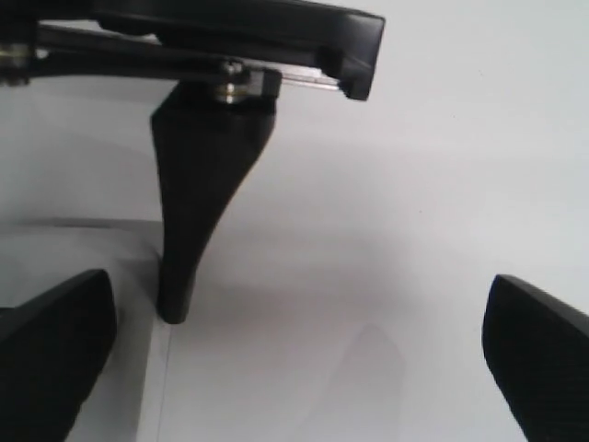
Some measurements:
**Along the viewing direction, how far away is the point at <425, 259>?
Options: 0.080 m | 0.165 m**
0.165 m

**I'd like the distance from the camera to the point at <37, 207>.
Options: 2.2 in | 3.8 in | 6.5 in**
6.5 in

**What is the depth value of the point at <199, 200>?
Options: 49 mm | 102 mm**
102 mm

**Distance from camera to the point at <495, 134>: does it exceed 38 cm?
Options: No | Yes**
No

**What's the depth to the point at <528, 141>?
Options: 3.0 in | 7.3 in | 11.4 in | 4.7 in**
7.3 in

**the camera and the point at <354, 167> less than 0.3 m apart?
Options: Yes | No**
Yes

